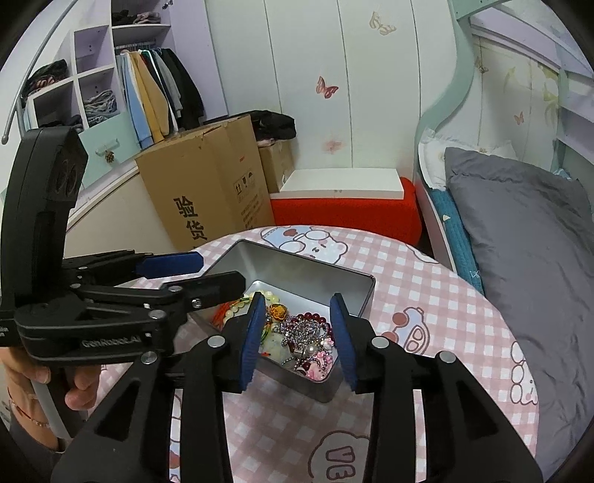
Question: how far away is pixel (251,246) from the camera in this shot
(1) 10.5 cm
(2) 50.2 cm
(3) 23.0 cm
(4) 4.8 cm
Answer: 3

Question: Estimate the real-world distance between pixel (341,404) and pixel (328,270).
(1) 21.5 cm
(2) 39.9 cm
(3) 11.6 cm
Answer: 3

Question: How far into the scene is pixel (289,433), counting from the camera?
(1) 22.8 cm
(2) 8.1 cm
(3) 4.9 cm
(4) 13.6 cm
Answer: 4

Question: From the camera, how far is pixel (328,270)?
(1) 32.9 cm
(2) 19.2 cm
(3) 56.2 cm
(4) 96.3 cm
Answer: 2

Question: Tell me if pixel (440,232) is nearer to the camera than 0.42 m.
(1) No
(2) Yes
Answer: 1

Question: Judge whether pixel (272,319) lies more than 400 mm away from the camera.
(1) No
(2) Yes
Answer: 1

